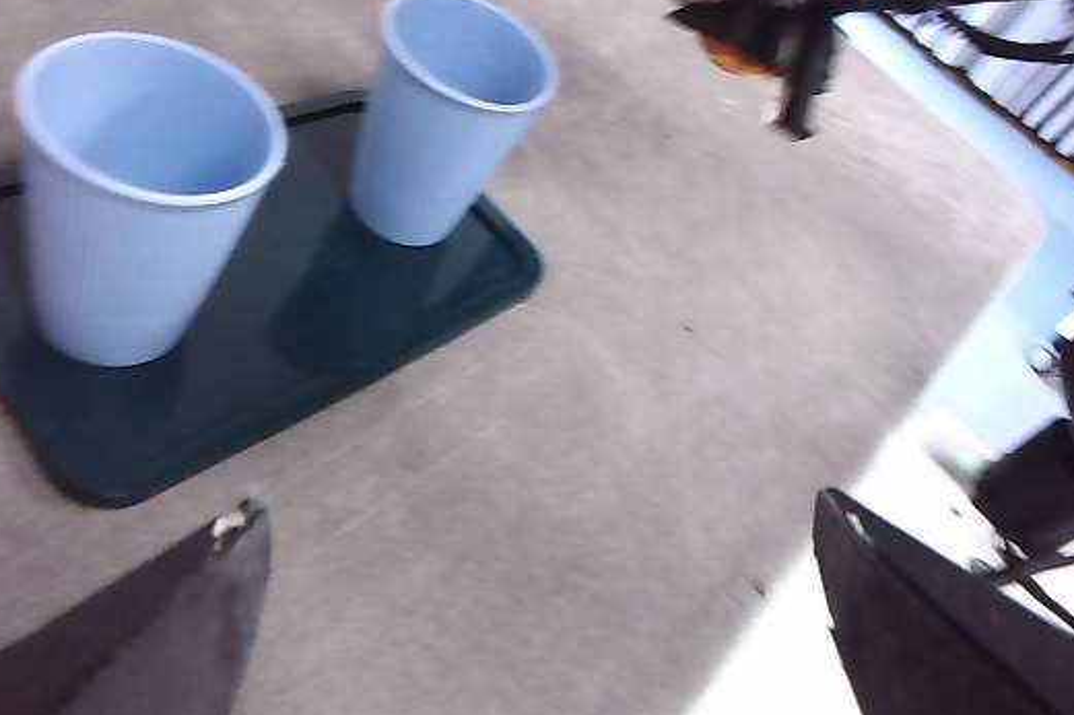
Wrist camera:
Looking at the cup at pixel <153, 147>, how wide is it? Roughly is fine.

~82 mm.

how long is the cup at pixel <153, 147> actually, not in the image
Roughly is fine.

~121 mm.

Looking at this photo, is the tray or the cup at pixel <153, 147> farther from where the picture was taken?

The tray.

